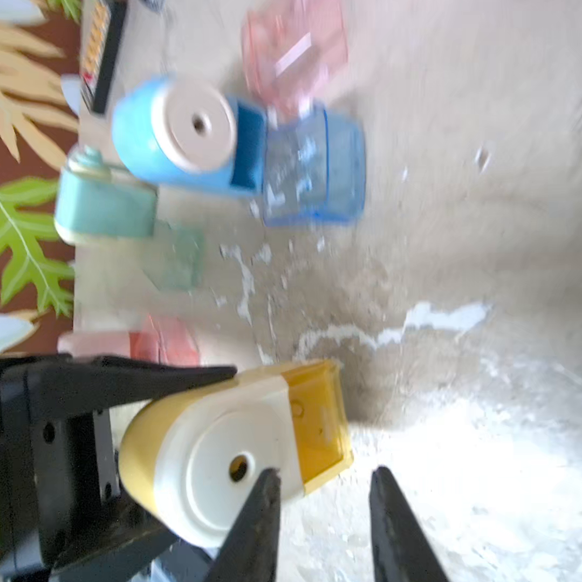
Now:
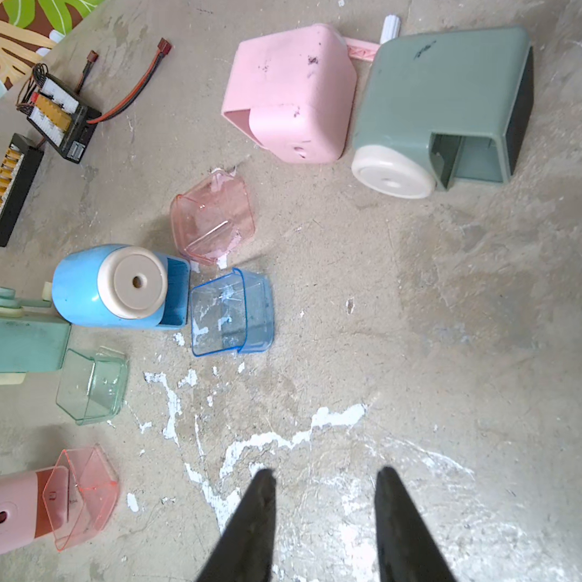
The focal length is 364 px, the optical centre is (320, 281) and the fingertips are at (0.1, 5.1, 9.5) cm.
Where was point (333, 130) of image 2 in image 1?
out of view
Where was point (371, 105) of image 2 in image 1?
out of view
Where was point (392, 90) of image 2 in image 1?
out of view
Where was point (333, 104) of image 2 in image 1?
out of view
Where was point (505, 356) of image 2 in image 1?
out of view
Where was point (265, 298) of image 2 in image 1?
[355, 155]
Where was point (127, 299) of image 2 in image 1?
[188, 146]
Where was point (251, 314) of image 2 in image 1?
[334, 177]
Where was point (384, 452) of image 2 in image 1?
[511, 373]
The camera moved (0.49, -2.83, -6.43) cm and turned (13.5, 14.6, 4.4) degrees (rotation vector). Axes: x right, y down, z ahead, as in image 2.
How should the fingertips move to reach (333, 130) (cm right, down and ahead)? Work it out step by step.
Match in image 1: out of view, so can't triangulate
Depth by eye ≈ 23.9 cm
Right of the camera ≈ 0.8 cm
Down from the camera ≈ -9.3 cm
From the fingertips = (right, down, depth) - fingertips = (0.8, -9.3, 23.9) - (0.1, 5.1, 9.5) = (0.7, -14.4, 14.4) cm
Between the fingers? no
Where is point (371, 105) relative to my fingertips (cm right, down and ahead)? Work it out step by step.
Match in image 1: out of view, so can't triangulate
Depth by eye ≈ 19.1 cm
Right of the camera ≈ 2.7 cm
Down from the camera ≈ -8.6 cm
From the fingertips = (right, down, depth) - fingertips = (2.7, -8.6, 19.1) - (0.1, 5.1, 9.5) = (2.6, -13.7, 9.6) cm
Between the fingers? no
